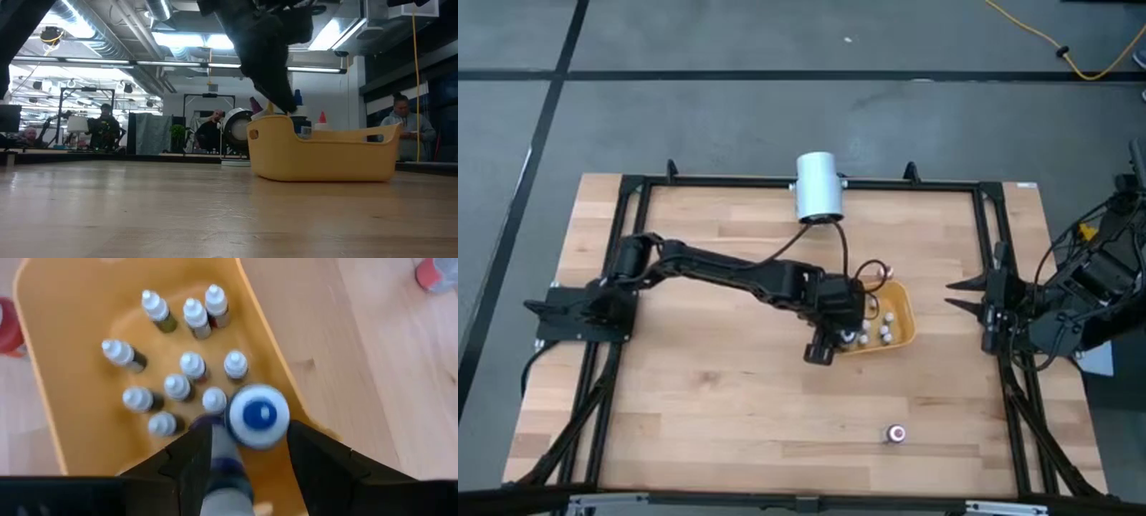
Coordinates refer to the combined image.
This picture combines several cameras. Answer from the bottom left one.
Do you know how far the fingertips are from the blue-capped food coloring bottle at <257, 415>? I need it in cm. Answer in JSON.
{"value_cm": 1.1}
